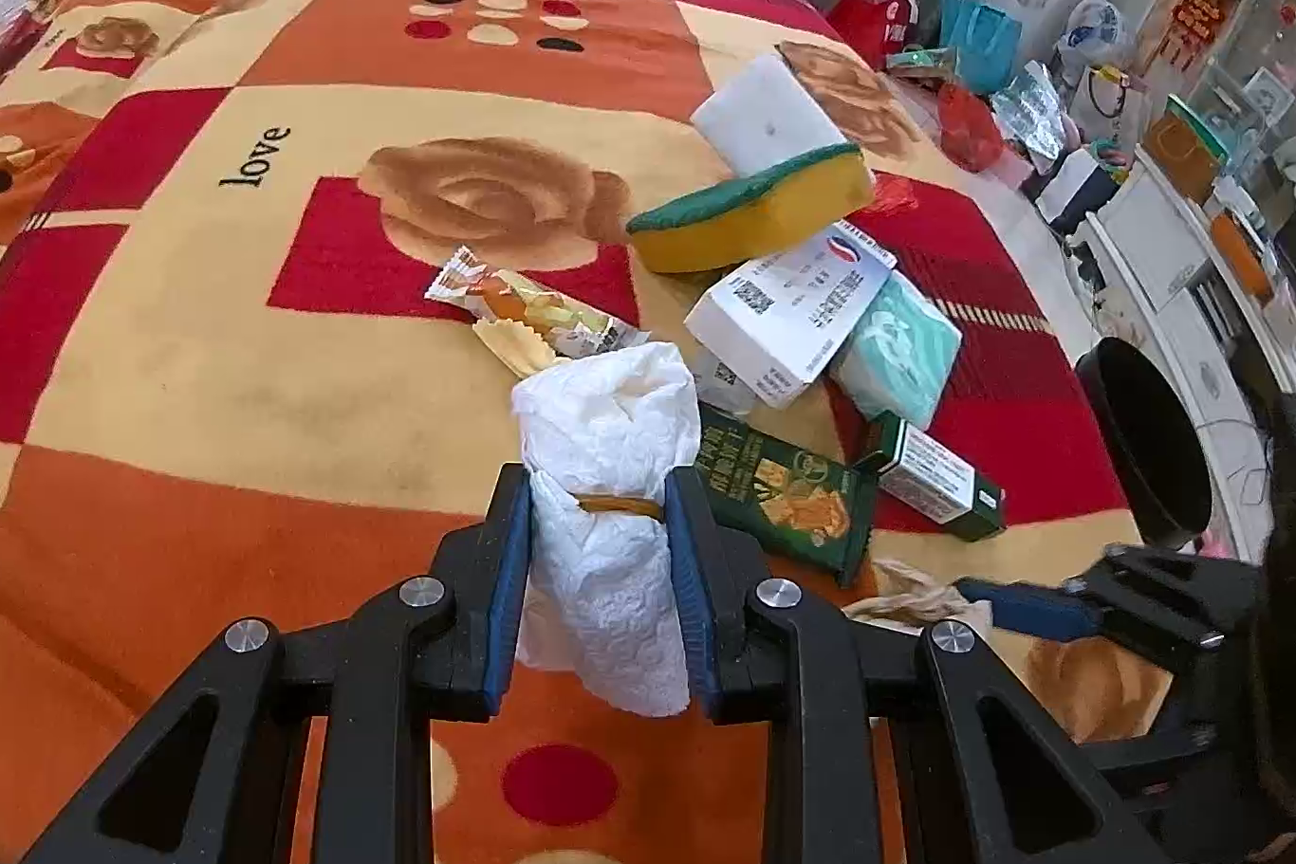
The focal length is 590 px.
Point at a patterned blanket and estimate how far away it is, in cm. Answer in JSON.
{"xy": [159, 390], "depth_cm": 18.3}
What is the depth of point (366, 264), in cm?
23.9
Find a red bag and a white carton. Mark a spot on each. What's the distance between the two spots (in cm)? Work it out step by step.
Red bag: pixel (871, 18), depth ~ 175.3 cm
White carton: pixel (776, 318), depth ~ 19.1 cm
Gap in the image plane ~ 153.5 cm
Depth gap = 175.3 - 19.1 = 156.2 cm
Distance = sqrt(gap in the image plane**2 + depth gap**2) = sqrt(153.5**2 + 156.2**2) = 219.0 cm
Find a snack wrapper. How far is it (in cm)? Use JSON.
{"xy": [487, 292], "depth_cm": 22.2}
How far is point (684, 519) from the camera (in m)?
0.100
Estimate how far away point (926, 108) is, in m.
1.763
